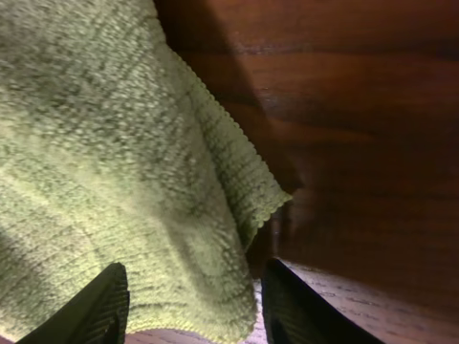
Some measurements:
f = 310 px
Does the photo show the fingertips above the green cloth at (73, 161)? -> no
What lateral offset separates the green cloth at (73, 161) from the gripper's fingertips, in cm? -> left: 3.1
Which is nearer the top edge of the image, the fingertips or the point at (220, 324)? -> the fingertips
